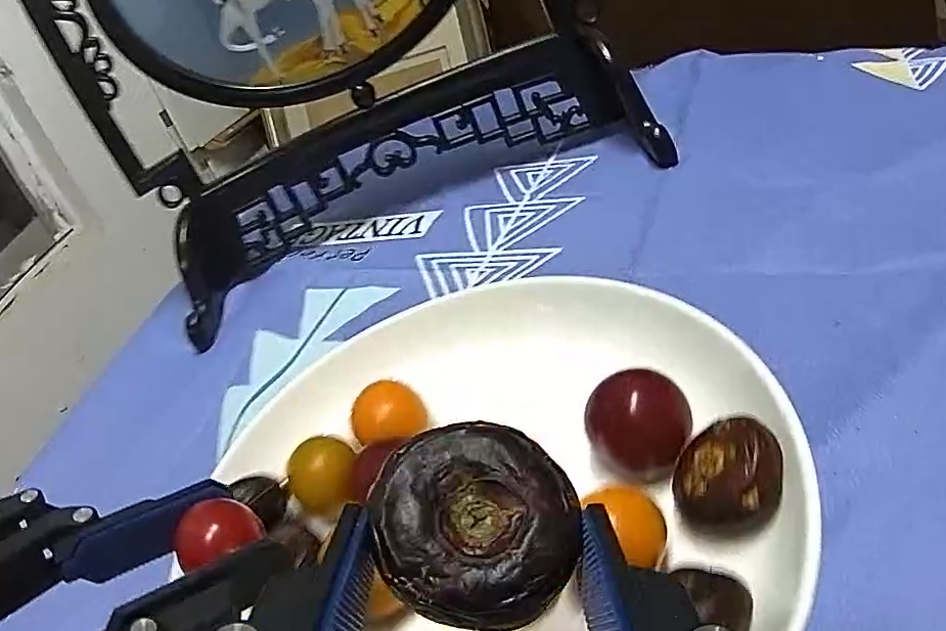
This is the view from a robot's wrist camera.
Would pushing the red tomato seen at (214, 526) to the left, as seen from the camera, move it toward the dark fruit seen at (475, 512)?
no
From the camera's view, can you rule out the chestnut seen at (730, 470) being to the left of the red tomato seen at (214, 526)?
yes
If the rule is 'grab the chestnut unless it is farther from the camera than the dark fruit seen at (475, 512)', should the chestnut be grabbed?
no
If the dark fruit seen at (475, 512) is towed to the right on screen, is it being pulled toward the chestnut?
yes
